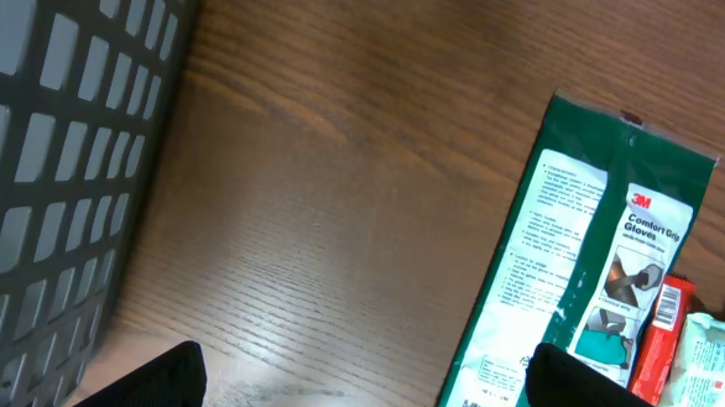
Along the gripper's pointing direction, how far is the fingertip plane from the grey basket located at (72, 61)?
92 mm

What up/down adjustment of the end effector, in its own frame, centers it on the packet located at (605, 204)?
down by 43 mm

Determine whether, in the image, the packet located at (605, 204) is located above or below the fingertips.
above

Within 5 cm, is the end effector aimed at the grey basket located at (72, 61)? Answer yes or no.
no

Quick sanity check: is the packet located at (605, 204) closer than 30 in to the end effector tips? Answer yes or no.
yes

